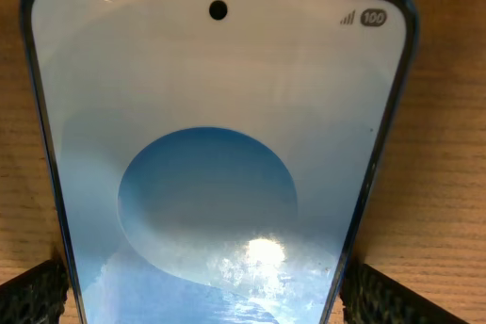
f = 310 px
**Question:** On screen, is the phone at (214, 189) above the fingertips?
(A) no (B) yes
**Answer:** (B)

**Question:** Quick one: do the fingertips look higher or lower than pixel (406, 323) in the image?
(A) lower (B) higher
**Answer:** (B)

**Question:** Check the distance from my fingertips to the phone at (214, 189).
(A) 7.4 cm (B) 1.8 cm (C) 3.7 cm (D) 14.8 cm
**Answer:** (C)

